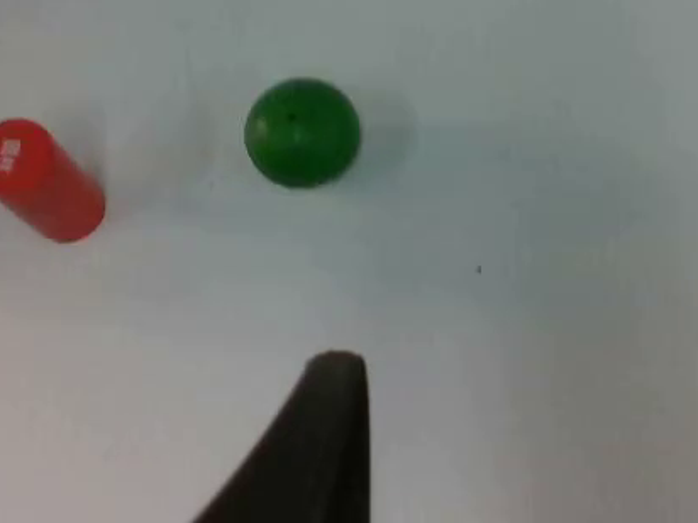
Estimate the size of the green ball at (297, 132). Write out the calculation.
True size ≈ 4.3 cm
Opposite edges: (244, 132), (360, 132)
Size in pixels = 360 - 244 = 116 px
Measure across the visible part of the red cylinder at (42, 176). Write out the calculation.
True size ≈ 2.5 cm
Opposite edges: (11, 208), (65, 154)
Size in pixels = √((65 - 11)² + (208 - 154)²) = 76 px
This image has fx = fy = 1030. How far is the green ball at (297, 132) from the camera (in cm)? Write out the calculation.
Distance from the camera = focal length × true size / size in pixels = 1030 × 4.3 / 116 = 38.2 cm
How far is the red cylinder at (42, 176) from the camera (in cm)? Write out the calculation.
Distance from the camera = focal length × true size / size in pixels = 1030 × 2.5 / 76 = 33.9 cm
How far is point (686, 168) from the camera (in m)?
0.400
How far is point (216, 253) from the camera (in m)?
0.399
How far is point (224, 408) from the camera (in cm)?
37.6
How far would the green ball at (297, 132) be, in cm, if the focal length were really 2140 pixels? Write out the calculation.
Distance from the camera = focal length × true size / size in pixels = 2140 × 4.3 / 116 = 79.3 cm
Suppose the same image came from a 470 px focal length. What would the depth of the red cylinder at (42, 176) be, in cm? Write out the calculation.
Distance from the camera = focal length × true size / size in pixels = 470 × 2.5 / 76 = 15.5 cm
